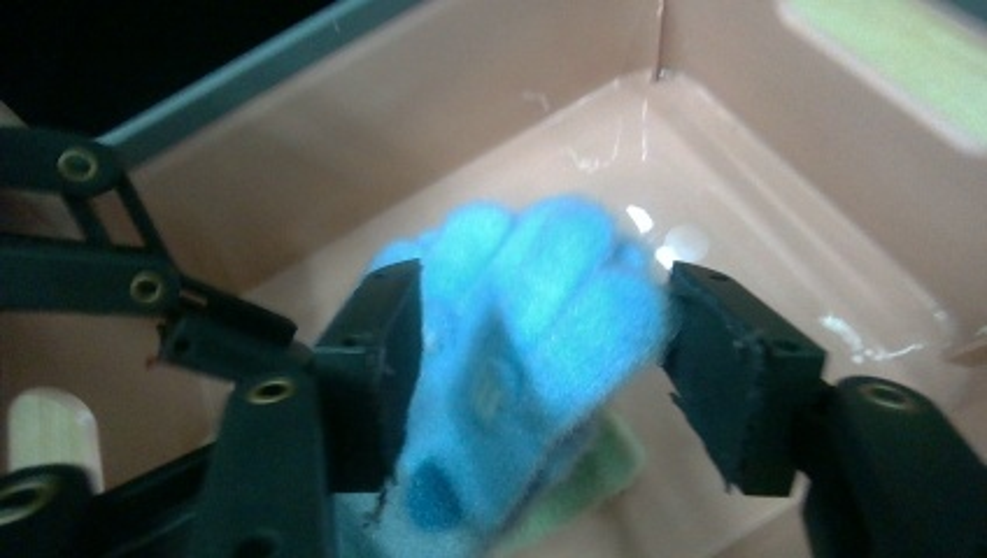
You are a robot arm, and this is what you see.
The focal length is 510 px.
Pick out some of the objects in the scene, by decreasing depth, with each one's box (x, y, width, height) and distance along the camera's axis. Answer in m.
1. beige plastic bin: [0, 0, 987, 558]; 0.206 m
2. green sponge: [496, 412, 149, 146]; 0.138 m

